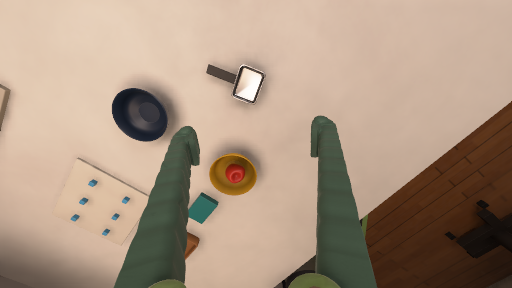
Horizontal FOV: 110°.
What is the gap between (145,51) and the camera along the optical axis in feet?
1.29

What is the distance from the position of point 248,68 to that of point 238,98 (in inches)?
2.71

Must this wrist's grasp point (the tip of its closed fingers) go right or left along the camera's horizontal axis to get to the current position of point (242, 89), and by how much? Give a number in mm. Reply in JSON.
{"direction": "left", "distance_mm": 29}

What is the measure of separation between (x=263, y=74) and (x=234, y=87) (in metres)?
0.07

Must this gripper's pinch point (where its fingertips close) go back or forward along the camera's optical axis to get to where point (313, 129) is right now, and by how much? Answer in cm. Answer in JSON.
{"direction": "back", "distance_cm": 4.5}

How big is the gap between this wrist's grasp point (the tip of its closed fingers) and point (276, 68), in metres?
0.24

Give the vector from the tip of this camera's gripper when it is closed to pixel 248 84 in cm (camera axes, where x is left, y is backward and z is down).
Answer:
(1.5, -18.2, -12.6)

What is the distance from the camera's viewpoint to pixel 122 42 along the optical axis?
38.7cm

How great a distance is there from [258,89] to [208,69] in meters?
0.12

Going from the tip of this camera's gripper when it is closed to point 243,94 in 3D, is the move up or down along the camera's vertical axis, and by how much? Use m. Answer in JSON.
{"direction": "up", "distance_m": 0.105}

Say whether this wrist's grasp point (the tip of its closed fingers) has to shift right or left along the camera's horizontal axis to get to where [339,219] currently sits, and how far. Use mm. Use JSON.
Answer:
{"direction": "right", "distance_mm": 40}

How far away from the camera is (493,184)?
137.3 centimetres

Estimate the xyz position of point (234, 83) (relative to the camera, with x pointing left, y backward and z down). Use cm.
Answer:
(4.7, -39.7, -13.2)

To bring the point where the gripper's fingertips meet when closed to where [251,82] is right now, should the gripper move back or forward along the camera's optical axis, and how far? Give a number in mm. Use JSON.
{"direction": "forward", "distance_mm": 181}

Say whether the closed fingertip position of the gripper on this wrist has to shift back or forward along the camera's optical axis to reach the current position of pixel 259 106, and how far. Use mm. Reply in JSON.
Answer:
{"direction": "forward", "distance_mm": 204}

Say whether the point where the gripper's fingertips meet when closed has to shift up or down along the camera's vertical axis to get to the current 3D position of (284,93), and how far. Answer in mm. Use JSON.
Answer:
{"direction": "up", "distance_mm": 108}

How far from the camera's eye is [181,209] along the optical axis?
0.361 ft

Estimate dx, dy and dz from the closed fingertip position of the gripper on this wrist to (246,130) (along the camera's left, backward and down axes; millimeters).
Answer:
(22, -227, -24)

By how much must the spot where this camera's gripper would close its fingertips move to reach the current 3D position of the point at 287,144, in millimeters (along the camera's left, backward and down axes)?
(-85, -241, 12)

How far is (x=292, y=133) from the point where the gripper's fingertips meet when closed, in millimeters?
249
